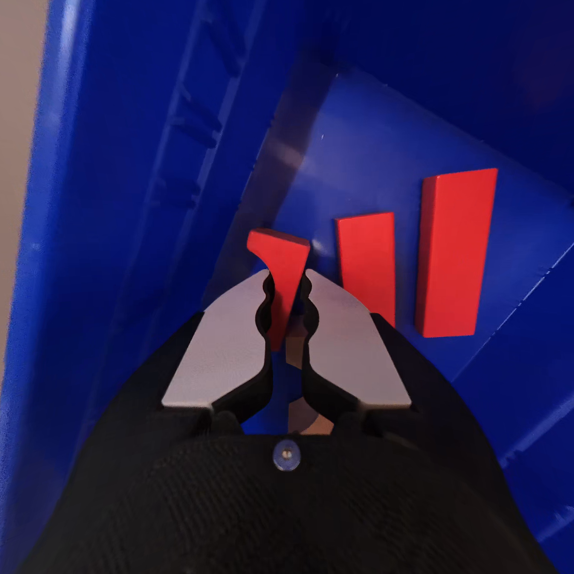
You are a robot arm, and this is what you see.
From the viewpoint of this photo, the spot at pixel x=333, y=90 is 12.1 cm away.
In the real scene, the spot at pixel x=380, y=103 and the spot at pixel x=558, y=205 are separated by 11.2 cm, point to point.
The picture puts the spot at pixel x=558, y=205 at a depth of 13.2 cm.
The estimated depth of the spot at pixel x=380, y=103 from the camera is 12.2 cm.
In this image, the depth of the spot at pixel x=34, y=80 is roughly 12.7 cm.
